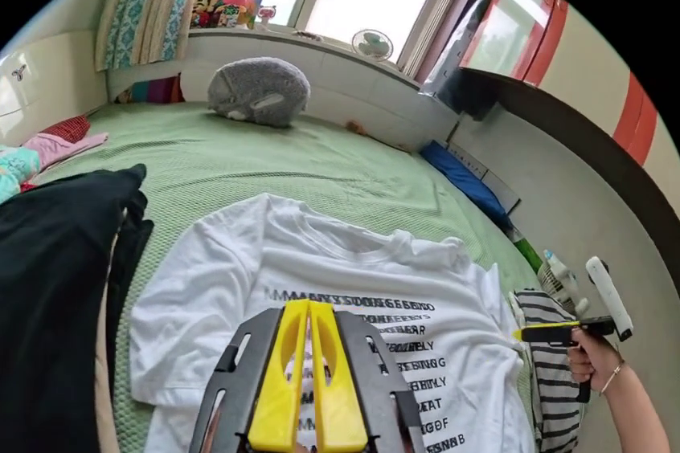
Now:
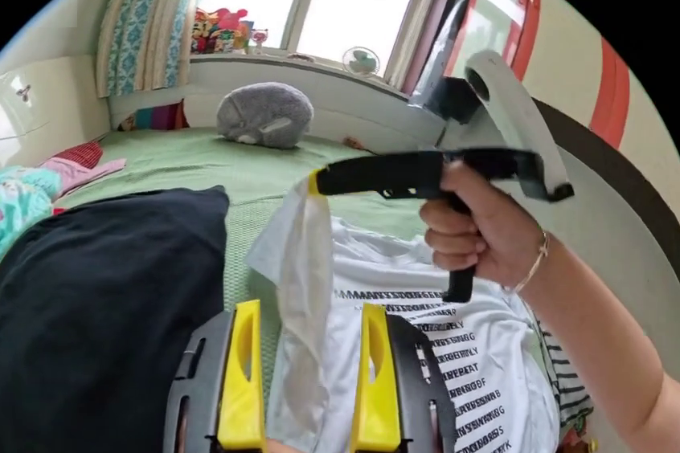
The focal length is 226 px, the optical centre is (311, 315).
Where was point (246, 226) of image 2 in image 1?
[189, 207]
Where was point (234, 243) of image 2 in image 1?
[168, 226]
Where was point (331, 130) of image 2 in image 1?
[333, 112]
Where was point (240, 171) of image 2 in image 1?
[214, 148]
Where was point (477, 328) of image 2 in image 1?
[452, 353]
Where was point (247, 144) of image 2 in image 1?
[237, 121]
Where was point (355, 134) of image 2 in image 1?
[359, 118]
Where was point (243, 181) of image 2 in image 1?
[211, 159]
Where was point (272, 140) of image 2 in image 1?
[264, 117]
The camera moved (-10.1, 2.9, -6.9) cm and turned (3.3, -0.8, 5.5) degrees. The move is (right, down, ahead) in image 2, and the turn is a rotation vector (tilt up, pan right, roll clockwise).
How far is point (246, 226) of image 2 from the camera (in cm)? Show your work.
Match in image 1: (189, 207)
Lens distortion: too large to triangulate
Estimated depth ≈ 43.8 cm
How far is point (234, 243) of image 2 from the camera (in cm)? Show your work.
Match in image 1: (168, 226)
Lens distortion: too large to triangulate
Estimated depth ≈ 39.9 cm
